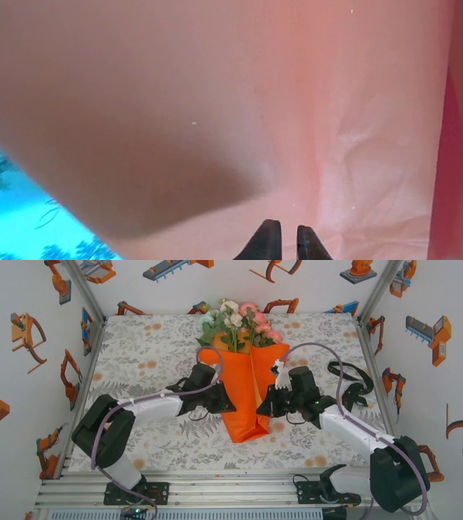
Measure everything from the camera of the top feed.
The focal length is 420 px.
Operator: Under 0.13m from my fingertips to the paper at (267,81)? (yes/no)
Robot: yes
